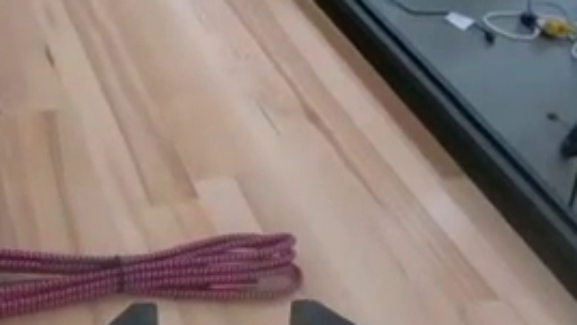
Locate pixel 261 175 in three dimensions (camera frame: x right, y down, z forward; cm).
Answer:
(-1.5, 0.7, 37.0)

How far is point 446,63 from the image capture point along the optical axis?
2.244 m

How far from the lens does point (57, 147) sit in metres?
0.348

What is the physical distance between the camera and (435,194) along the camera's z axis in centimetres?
39.3

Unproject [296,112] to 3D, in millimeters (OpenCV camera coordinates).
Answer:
(2, -28, 419)

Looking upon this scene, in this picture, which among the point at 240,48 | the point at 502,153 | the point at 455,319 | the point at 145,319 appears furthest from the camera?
the point at 240,48

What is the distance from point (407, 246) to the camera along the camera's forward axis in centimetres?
35.7

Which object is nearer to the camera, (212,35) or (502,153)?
(502,153)

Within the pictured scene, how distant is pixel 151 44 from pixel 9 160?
0.453ft

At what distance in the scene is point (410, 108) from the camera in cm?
44.9

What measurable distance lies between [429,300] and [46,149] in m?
0.200

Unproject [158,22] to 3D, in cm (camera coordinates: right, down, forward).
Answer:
(-8.7, -9.2, 45.9)

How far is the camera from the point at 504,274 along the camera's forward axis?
360 millimetres

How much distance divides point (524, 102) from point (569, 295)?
189.3 centimetres

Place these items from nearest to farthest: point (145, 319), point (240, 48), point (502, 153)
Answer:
point (145, 319), point (502, 153), point (240, 48)

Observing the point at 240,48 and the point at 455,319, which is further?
the point at 240,48

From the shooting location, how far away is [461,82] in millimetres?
2178

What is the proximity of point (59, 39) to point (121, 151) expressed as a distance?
0.108 meters

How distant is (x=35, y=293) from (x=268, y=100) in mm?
197

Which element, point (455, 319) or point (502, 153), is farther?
point (502, 153)

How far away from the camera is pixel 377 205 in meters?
0.374

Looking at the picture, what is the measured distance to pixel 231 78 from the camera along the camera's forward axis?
0.431 meters

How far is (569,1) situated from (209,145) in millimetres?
2652
